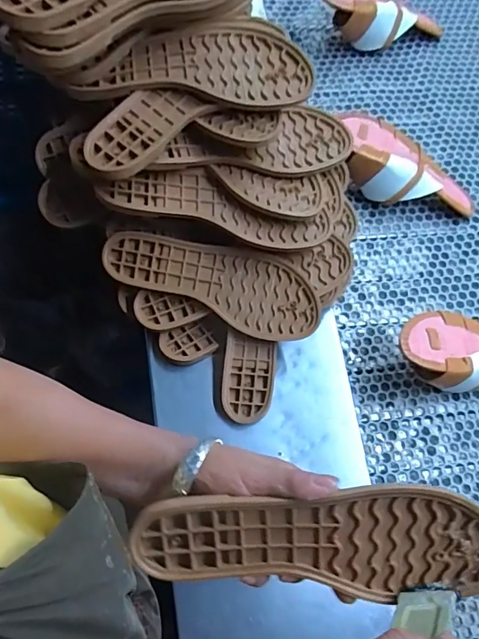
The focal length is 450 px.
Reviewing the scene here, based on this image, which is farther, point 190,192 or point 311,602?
point 190,192

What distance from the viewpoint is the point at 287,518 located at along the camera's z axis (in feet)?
0.908

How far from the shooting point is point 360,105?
777 mm

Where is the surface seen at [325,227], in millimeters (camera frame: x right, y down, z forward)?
(94, -90, 533)

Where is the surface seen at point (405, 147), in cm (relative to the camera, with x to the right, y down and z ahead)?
(22.5, -21.7, 68.3)

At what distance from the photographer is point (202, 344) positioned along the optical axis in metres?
0.549

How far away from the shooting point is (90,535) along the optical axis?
0.774ft

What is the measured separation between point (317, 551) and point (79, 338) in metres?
0.869

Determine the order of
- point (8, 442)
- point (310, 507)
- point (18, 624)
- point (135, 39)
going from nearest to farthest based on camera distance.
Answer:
point (18, 624) → point (310, 507) → point (8, 442) → point (135, 39)

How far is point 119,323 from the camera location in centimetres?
103.1

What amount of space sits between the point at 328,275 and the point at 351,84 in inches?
15.73

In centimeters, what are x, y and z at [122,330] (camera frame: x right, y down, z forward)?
(-26.3, 3.9, 103.6)

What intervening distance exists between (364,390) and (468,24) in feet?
2.171

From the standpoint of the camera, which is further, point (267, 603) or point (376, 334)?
point (376, 334)

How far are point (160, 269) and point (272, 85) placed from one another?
21.3 centimetres

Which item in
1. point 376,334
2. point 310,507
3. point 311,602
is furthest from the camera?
point 376,334

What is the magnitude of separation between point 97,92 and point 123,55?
4.5 centimetres

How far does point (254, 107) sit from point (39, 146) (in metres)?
0.239

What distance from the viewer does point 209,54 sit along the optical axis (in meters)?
0.521

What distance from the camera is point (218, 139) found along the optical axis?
51.5 cm

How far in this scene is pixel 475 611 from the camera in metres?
0.453

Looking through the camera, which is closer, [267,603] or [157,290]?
[267,603]

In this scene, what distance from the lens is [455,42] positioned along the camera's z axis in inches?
33.13
